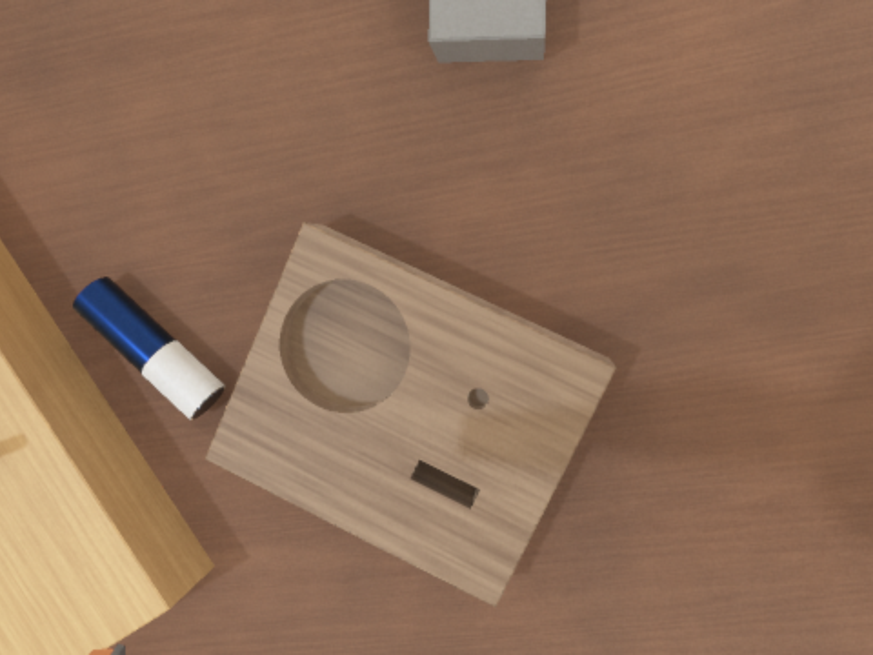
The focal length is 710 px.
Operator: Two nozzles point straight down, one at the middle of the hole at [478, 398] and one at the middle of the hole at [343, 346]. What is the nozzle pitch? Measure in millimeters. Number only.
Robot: 39
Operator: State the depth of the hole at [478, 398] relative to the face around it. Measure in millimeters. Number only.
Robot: 5
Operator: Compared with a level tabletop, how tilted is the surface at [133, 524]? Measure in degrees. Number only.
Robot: 90
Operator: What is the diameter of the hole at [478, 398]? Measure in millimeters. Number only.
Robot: 6
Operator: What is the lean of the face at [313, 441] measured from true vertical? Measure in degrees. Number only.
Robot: 90
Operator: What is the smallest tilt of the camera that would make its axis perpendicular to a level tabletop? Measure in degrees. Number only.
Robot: 9
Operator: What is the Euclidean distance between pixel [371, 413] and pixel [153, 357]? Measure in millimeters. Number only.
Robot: 69
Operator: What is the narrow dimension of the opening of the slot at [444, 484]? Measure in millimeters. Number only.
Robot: 6
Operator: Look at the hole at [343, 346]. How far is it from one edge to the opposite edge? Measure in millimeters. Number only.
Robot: 37
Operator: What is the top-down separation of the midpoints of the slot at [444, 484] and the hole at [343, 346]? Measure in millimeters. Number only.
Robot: 47
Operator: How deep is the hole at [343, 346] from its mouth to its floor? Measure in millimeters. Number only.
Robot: 9
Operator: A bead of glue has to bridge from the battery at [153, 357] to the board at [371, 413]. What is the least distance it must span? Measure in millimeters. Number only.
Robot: 7
